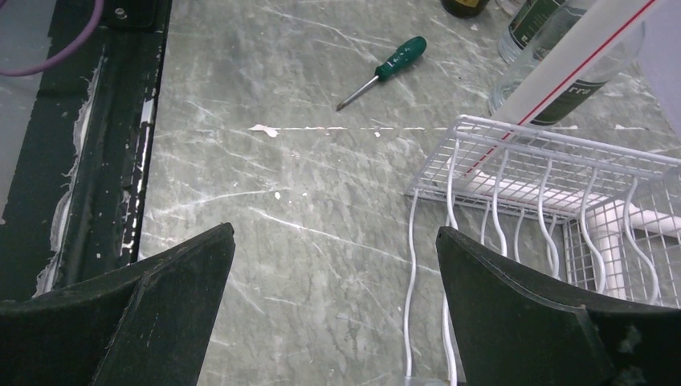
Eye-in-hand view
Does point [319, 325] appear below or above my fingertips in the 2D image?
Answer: below
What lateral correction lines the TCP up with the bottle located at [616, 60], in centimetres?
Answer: 26.9 cm to the right
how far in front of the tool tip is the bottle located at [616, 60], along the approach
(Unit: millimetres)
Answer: 234 mm
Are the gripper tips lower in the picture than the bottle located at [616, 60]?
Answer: yes
